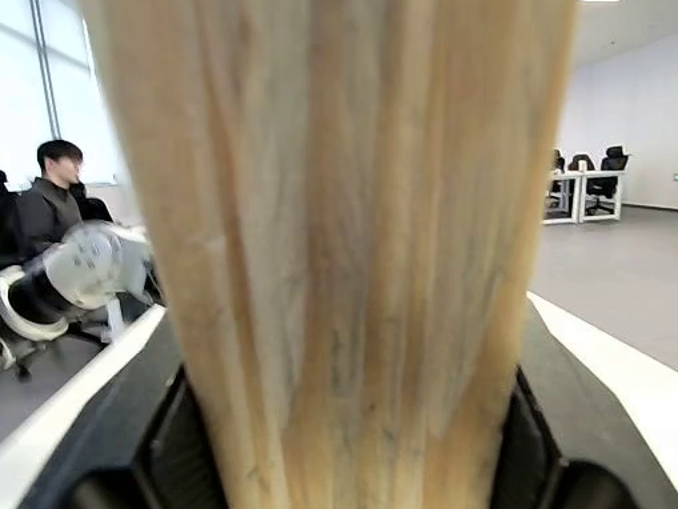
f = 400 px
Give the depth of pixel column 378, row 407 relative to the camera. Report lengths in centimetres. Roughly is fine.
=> Approx. 6 cm.
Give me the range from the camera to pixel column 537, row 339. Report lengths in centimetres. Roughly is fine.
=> Approx. 6 cm.
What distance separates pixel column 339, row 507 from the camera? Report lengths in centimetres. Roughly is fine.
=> Approx. 7 cm.
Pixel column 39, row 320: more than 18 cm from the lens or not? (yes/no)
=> Yes.
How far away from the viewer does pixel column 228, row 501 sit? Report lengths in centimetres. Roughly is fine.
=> Approx. 7 cm.
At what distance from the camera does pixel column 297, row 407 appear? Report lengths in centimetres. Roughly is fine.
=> Approx. 6 cm.
